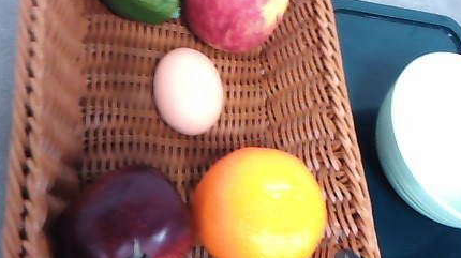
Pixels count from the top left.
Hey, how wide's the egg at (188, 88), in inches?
Close to 1.7 in.
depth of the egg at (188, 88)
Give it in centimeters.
29.5 cm from the camera.
